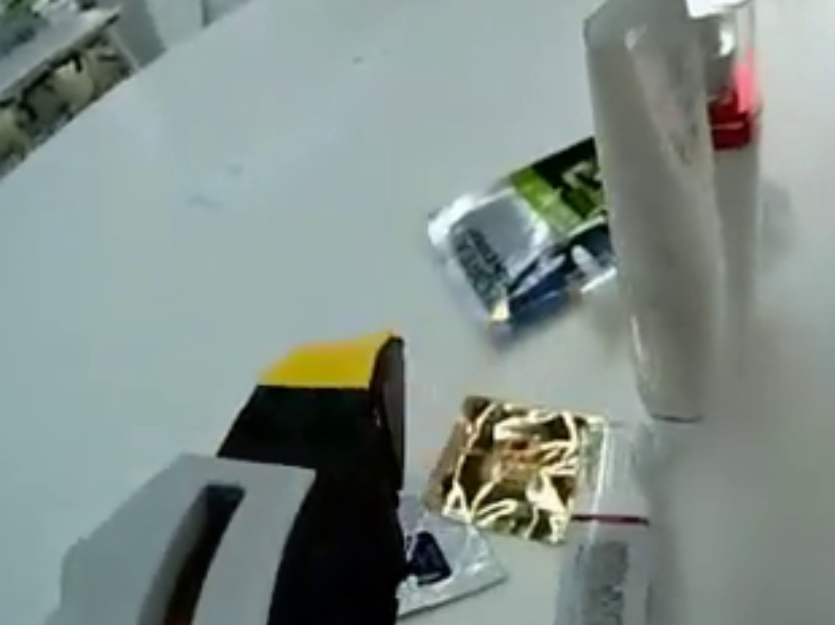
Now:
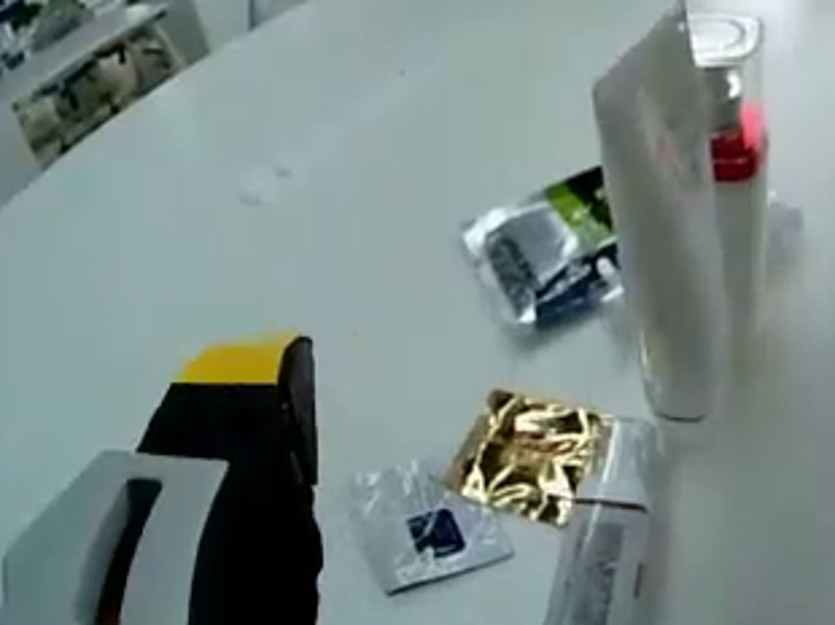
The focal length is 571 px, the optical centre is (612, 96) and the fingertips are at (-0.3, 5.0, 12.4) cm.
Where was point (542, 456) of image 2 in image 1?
[528, 468]
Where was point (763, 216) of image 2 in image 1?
[758, 192]
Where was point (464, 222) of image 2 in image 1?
[428, 214]
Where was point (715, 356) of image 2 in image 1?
[715, 346]
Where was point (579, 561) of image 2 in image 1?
[582, 585]
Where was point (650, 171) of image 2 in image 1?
[649, 135]
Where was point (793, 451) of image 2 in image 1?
[800, 447]
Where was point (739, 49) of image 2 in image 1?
out of view
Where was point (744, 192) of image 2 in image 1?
[740, 162]
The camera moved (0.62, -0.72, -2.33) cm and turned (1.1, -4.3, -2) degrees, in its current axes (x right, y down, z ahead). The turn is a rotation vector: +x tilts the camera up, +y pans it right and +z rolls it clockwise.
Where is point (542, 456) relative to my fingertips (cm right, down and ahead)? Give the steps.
In image 1: (528, 468)
Lens distortion: large, but it has little effect on this depth
Corrected for the turn = (528, 468) rotated by (-1.1, 4.3, 2) degrees = (557, 478)
Disparity in y = 478 − 456 = 22 px
Pixels from centre = 478 − 96 = 382 px
Depth = (focal length × move down − pixels from centre × move ahead) ÷ disparity = (571 × (-0.72) − 382 × (-2.33)) ÷ 22 = (-411.12 − (-890.06)) ÷ 22 = 478.94 ÷ 22 = 21.8 cm
Right of the camera ≈ -3.1 cm
Down from the camera ≈ 16.2 cm
Offset = (right, down, depth) − fingertips = (-3.1, 16.2, 21.8) − (-0.3, 5.0, 12.4) = (-2.8, 11.2, 9.4) cm
Is that point where the fingertips would close? no
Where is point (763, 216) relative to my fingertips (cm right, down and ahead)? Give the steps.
In image 1: (758, 192)
Lens distortion: small
Corrected for the turn = (758, 192) rotated by (-1.1, 4.3, 2) degrees = (801, 212)
Disparity in x = 801 − 763 = 38 px
Pixels from centre = 801 − 612 = 189 px
Depth = (focal length × move right − pixels from centre × move ahead) ÷ disparity = (571 × 0.62 − 189 × (-2.33)) ÷ 38 = (354.02 − (-440.37)) ÷ 38 = 794.39 ÷ 38 = 20.9 cm
Right of the camera ≈ 5.8 cm
Down from the camera ≈ 4.6 cm
Offset = (right, down, depth) − fingertips = (5.8, 4.6, 20.9) − (-0.3, 5.0, 12.4) = (6.1, -0.4, 8.5) cm
Is that point where the fingertips would close? no
